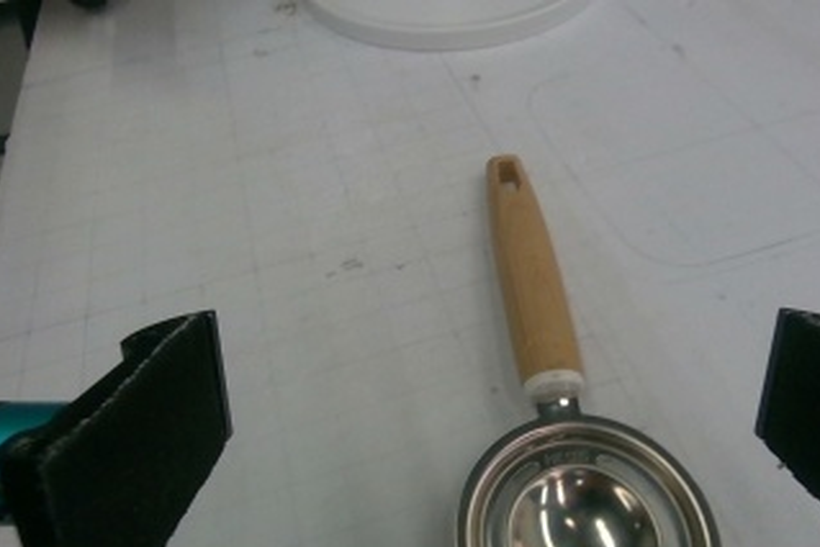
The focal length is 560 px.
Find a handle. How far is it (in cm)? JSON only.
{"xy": [533, 288], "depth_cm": 20.1}
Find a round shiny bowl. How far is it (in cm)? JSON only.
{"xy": [589, 538], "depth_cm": 16.0}
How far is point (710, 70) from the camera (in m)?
0.30
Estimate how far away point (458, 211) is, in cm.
25.1
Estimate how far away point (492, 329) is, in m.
0.21
